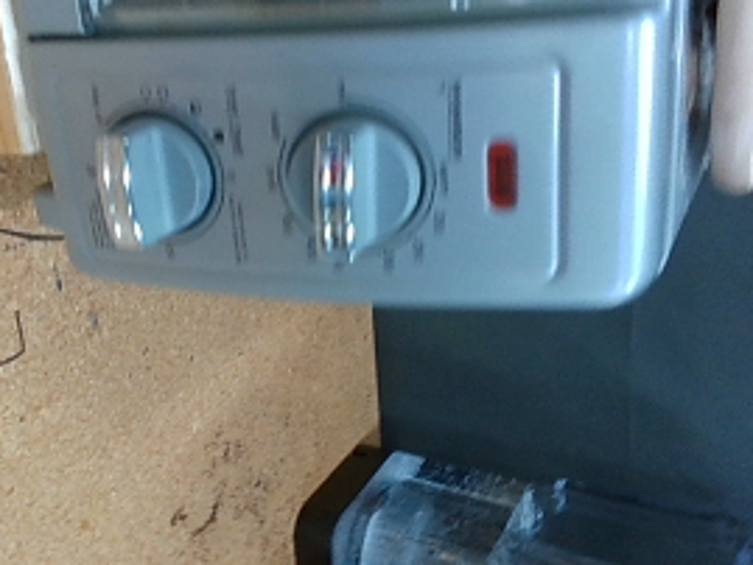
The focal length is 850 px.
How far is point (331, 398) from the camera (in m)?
0.624
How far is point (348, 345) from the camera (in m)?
0.640
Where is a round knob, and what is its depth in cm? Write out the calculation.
Location: (155, 166)
Endpoints: (156, 116), (156, 241)
Size in pixels = 241 - 116 = 125 px
True size ≈ 3.6 cm
Distance = focal length * true size / size in pixels = 850 * 3.6 / 125 = 24.5 cm
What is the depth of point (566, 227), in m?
0.222
